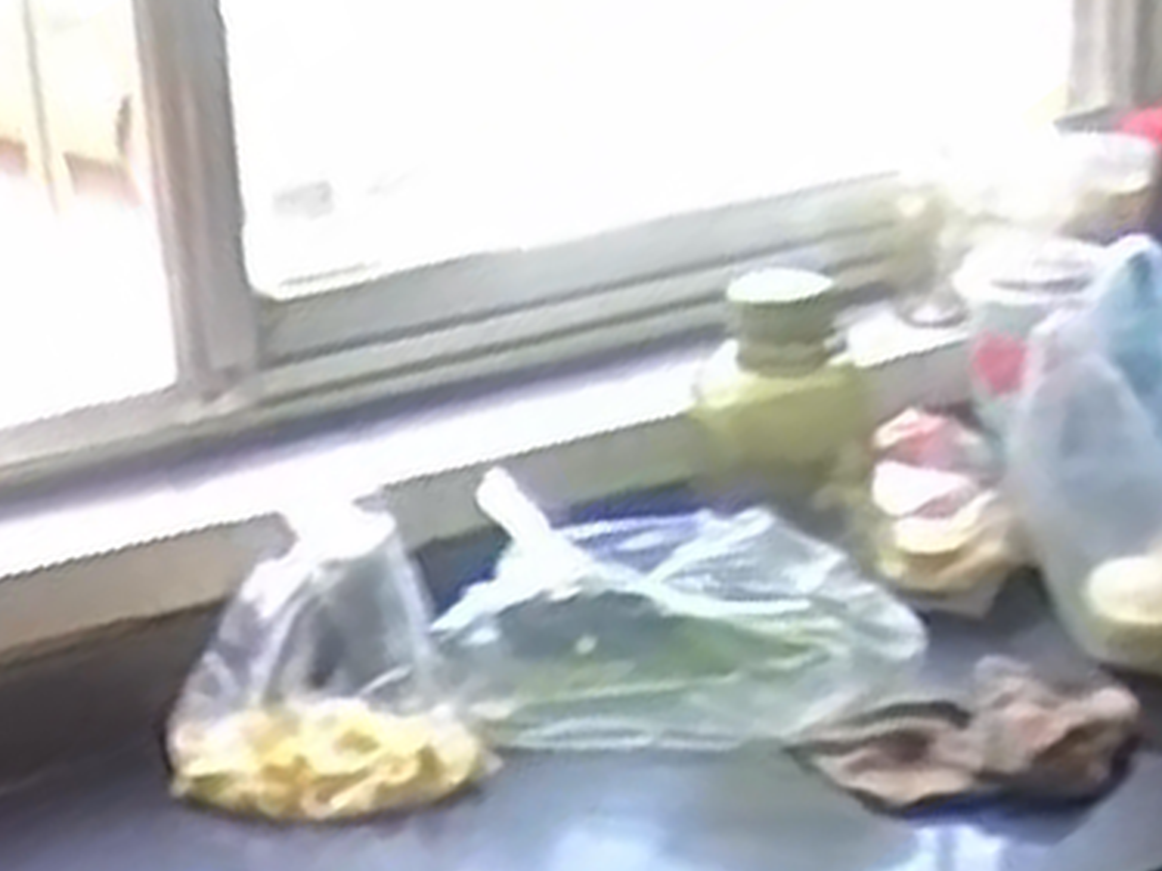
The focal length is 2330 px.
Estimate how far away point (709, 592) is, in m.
1.36
